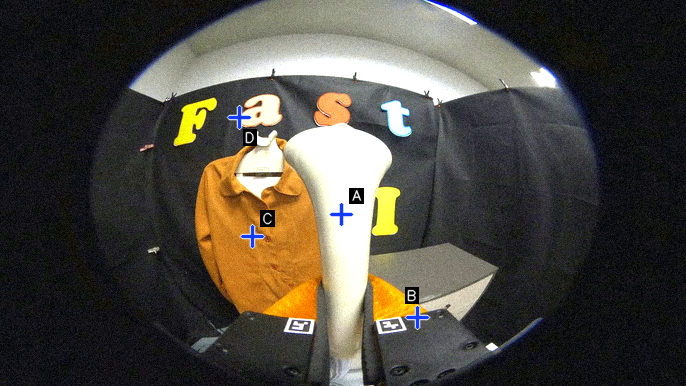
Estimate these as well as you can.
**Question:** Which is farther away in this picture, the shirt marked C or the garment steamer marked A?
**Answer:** the shirt

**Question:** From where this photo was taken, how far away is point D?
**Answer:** 69.7 cm

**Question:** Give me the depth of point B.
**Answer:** 6.3 cm

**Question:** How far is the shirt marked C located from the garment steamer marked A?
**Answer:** 40.9 cm

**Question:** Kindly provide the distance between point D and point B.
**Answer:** 104.4 cm

